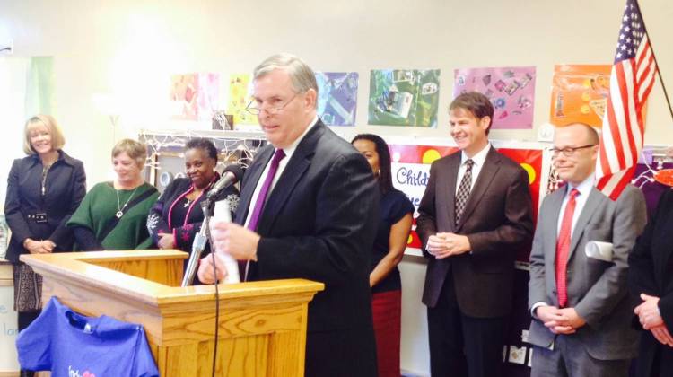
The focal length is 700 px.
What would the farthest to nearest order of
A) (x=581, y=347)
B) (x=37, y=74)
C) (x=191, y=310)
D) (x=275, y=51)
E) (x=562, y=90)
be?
(x=37, y=74) > (x=275, y=51) > (x=562, y=90) > (x=581, y=347) > (x=191, y=310)

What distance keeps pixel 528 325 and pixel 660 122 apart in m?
1.19

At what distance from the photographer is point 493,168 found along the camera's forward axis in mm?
3488

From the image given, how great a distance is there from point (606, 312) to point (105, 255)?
197cm

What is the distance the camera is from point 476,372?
340cm

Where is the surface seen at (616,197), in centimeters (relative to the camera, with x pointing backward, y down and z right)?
(-285, 4, 114)

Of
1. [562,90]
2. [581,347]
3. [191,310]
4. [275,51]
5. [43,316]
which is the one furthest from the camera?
[275,51]

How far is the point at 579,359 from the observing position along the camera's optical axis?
295 centimetres

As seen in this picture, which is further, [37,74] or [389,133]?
[37,74]

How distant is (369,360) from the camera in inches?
81.9

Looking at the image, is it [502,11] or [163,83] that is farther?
[163,83]

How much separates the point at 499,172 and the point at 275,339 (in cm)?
194

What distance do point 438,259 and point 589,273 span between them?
840mm

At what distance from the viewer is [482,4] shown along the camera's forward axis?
12.8 feet

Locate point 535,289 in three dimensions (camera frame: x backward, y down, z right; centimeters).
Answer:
(-316, 46, 90)

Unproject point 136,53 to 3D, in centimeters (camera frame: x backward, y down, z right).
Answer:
(-550, -106, -157)

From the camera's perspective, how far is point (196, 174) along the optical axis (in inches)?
155

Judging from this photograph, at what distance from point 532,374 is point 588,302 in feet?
1.66

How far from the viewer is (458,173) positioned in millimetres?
3619

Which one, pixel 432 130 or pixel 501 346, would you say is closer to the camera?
pixel 501 346

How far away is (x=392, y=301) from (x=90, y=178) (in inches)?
123

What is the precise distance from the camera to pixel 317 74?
4566mm

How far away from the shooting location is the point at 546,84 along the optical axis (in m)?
3.67
